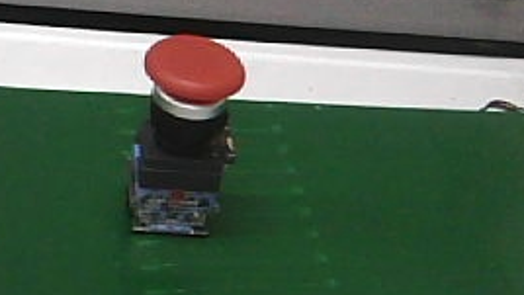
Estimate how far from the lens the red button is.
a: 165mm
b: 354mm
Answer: b
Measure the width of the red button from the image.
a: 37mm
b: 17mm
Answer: a
